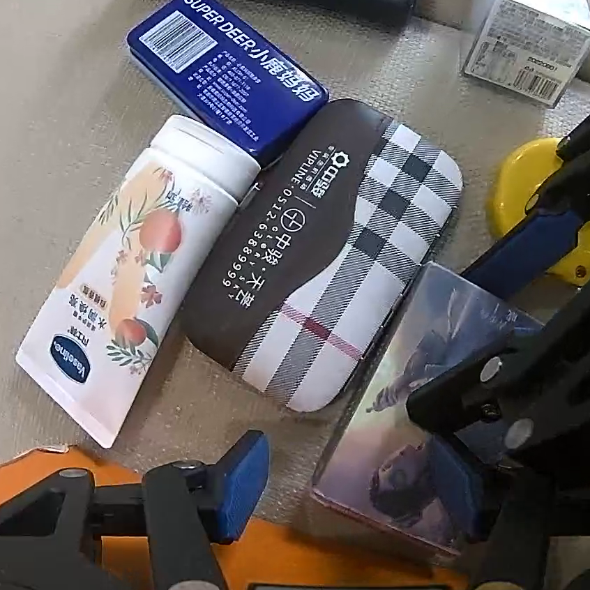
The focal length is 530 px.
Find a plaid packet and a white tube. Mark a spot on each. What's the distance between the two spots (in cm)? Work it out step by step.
Plaid packet: at (290, 298), depth ≈ 16.5 cm
White tube: at (88, 349), depth ≈ 17.8 cm
Offset across the image ≈ 8.0 cm
Depth offset = 17.8 - 16.5 = 1.3 cm
Distance = √(offset across the image² + depth offset²) = √(8.0² + 1.3²) = 8.1 cm
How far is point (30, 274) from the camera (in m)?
0.206
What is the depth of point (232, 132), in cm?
17.4
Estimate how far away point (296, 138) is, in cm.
17.6
